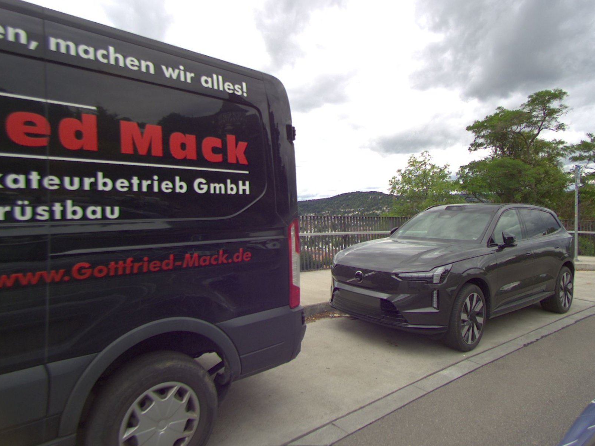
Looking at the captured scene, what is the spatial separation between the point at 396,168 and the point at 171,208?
2178 centimetres

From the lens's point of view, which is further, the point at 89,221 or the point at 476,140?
the point at 476,140

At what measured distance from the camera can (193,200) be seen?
213 centimetres

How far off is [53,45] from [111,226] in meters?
0.83

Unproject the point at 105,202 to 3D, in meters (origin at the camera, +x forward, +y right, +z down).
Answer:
(1.88, -0.96, -0.10)

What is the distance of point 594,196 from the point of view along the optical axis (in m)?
20.9

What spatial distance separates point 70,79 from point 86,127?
22cm

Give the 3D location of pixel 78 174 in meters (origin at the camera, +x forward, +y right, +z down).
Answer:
(1.75, -1.02, -0.22)

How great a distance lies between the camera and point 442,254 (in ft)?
13.5

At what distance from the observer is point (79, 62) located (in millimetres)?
1814

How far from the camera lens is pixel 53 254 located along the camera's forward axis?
1.71 meters

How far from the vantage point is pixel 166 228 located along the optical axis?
2031 mm

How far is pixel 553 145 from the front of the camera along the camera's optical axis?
79.6 feet

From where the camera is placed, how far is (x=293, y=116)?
2.64 meters

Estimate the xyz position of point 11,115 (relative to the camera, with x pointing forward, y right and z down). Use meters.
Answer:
(1.65, -1.25, -0.45)

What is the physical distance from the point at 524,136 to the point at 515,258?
1994 cm

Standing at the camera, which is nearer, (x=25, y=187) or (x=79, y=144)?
(x=25, y=187)

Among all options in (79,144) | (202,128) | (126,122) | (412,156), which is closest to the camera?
(79,144)

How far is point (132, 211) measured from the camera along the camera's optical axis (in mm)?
1954

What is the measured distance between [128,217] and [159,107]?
611 mm

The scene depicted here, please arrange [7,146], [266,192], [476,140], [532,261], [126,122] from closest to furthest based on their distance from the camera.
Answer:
[7,146] < [126,122] < [266,192] < [532,261] < [476,140]

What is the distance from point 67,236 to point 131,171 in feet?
1.36

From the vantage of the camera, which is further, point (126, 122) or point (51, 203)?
point (126, 122)
